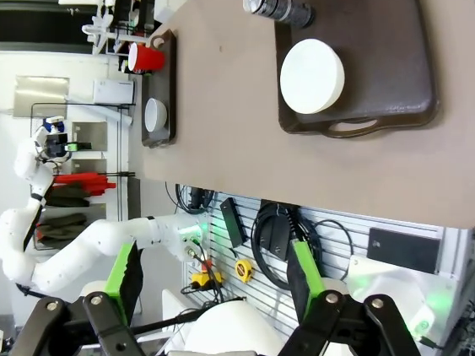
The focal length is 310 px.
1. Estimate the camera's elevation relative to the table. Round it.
40 centimeters.
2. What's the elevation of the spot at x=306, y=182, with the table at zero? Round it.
0 centimeters.
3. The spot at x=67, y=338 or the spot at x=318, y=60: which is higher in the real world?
The spot at x=67, y=338.
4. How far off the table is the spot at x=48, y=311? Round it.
41 centimeters.
